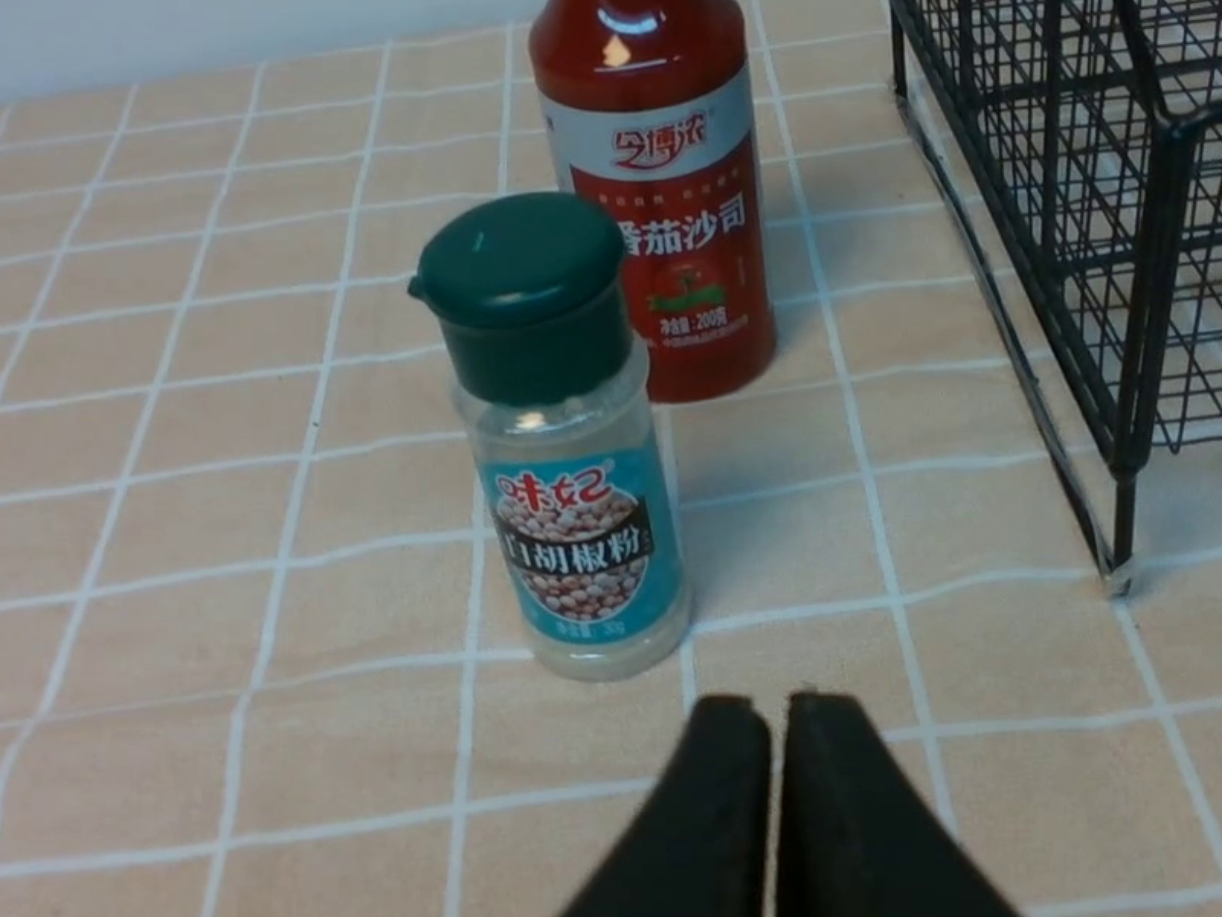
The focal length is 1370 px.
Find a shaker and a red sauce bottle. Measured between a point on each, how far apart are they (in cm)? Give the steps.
Shaker: pixel (566, 450), depth: about 25.3 cm
Red sauce bottle: pixel (658, 176), depth: about 31.9 cm
Difference across the image: about 6.5 cm
Depth difference = 31.9 - 25.3 = 6.6 cm
Total distance = sqrt(difference across the image^2 + depth difference^2) = sqrt(6.5^2 + 6.6^2) = 9.3 cm
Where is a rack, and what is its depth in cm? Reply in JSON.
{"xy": [1149, 330], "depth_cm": 24.4}
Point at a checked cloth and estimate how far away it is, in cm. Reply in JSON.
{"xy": [69, 496], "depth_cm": 36.1}
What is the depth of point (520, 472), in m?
0.26
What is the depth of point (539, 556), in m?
0.27
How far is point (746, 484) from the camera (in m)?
0.34
